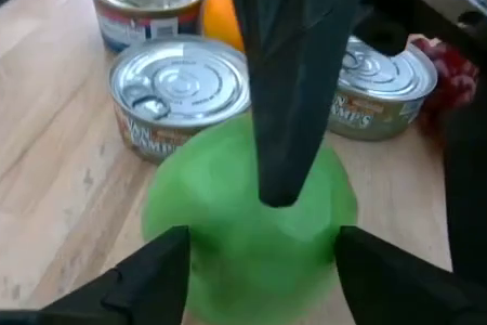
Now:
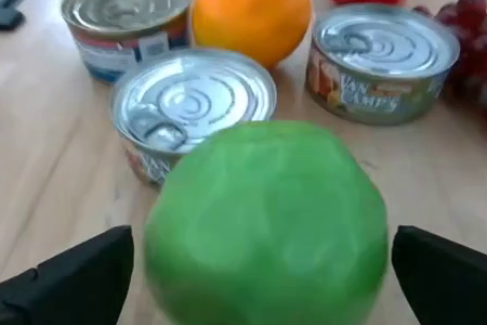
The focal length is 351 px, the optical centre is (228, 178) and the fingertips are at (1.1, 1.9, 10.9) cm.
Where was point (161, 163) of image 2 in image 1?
[143, 130]
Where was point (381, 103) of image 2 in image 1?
[355, 117]
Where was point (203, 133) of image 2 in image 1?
[185, 111]
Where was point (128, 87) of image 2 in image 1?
[130, 59]
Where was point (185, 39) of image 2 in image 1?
[195, 28]
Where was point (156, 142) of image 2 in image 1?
[141, 111]
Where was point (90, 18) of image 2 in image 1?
out of view
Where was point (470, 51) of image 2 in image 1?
[446, 87]
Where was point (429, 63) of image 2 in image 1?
[406, 89]
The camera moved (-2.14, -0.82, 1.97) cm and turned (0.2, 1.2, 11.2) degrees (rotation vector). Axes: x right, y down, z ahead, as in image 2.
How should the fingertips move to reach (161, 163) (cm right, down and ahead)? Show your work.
In image 1: (143, 130)
Lens distortion: small
Without the rotation = (143, 130) rotated by (-0.2, -1.2, -11.2) degrees = (128, 149)
Shift in x = 128 - 161 = -33 px
Pixels from centre = 128 - 228 = -100 px
Depth = (focal length · move right - pixels from centre · move ahead) / shift = (351 · (-2.14) - (-100) · 1.97) / (-33) = (-751.14 - (-197)) / (-33) = -554.14 / (-33) = 16.8 cm
Right of the camera = (x - centre x) · depth / focal length = (161 - 228) · 16.8 / 351 = -3.2 cm
Down from the camera = (y - centre y) · depth / focal length = (163 - 178) · 16.8 / 351 = -0.7 cm
Offset = (right, down, depth) - fingertips = (-3.2, -0.7, 16.8) - (1.1, 1.9, 10.9) = (-4.3, -2.6, 5.9) cm
If I closed now, would that point be between the fingertips? no
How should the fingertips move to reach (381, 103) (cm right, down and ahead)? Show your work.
In image 1: (355, 117)
Lens distortion: small
Without the rotation = (355, 117) rotated by (-0.2, -1.2, -11.2) degrees = (333, 96)
Shift in x = 333 - 381 = -48 px
Pixels from centre = 333 - 228 = 105 px
Depth = (focal length · move right - pixels from centre · move ahead) / shift = (351 · (-2.14) - 105 · 1.97) / (-48) = (-751.14 - 206.85) / (-48) = -957.99 / (-48) = 20.0 cm
Right of the camera = (x - centre x) · depth / focal length = (381 - 228) · 20.0 / 351 = 8.7 cm
Down from the camera = (y - centre y) · depth / focal length = (103 - 178) · 20.0 / 351 = -4.3 cm
Offset = (right, down, depth) - fingertips = (8.7, -4.3, 20.0) - (1.1, 1.9, 10.9) = (7.6, -6.2, 9.1) cm
If I closed now, would that point be between the fingertips? no
